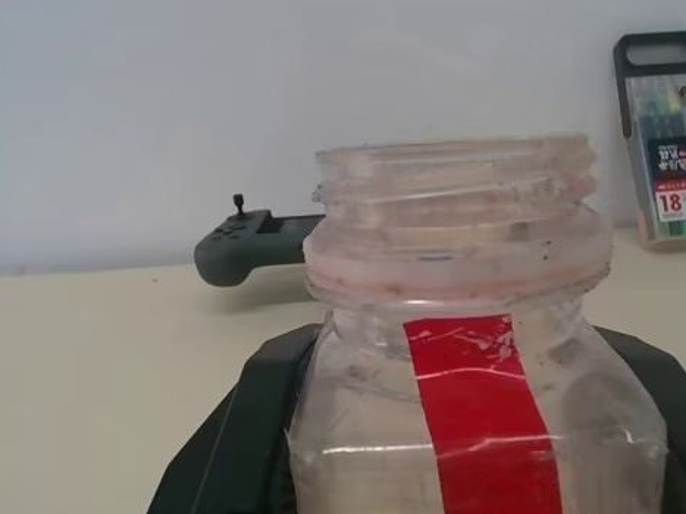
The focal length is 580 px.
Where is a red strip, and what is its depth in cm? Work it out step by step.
Position in the image: (495, 461)
Edges: (443, 489), (556, 468)
Size in pixels = sqrt((556 - 443)^2 + (489 - 468)^2) = 115 px
Actual size ≈ 1.2 cm
Depth = focal length * actual size / size in pixels = 580 * 1.2 / 115 = 6.1 cm
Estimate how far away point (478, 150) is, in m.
0.069
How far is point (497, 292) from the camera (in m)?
0.069
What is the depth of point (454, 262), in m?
0.069
